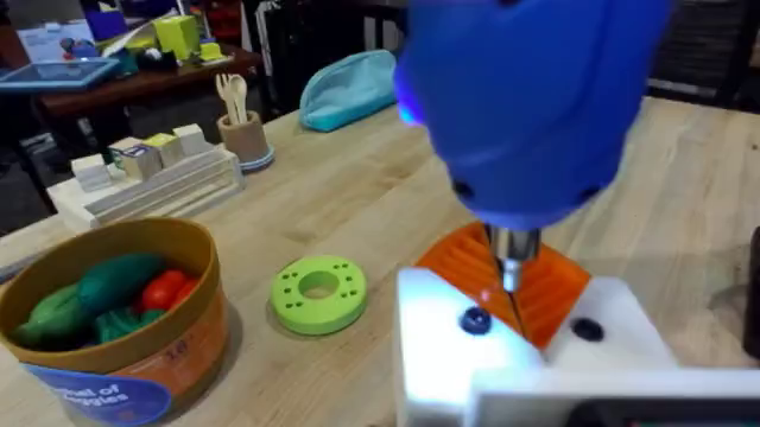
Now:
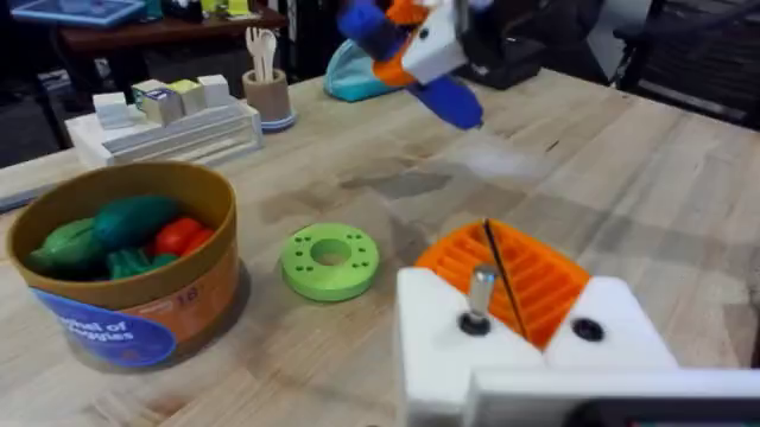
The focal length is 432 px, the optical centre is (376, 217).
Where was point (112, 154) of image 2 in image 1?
[94, 216]
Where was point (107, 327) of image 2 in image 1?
[100, 392]
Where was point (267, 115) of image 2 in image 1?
[246, 156]
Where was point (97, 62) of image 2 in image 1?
[80, 121]
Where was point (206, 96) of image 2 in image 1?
[182, 147]
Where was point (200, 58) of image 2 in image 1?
[181, 104]
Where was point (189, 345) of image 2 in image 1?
[186, 398]
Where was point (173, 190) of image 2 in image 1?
[156, 245]
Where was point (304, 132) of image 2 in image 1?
[284, 167]
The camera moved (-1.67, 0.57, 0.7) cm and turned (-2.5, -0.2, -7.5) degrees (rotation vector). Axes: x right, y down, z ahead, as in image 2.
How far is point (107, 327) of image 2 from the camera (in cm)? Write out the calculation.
Match in image 1: (100, 392)
Lens distortion: small
Without the rotation = (100, 392) rotated by (2.5, 0.2, 7.5) degrees = (87, 334)
Parallax in x = 87 - 107 = -20 px
Pixels from centre = 87 - 376 = -289 px
Depth = (focal length * move right - pixels from centre * move ahead) / parallax = (432 * (-1.67) - (-289) * 0.7) / (-20) = (-721.44 - (-202.3)) / (-20) = -519.14 / (-20) = 26.0 cm
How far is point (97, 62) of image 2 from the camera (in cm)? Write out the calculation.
Match in image 1: (80, 121)
Lens distortion: small
Without the rotation = (80, 121) rotated by (2.5, 0.2, 7.5) degrees = (95, 63)
Parallax in x = 95 - 97 = -2 px, too small to triangulate
Depth by eye: about 245.9 cm
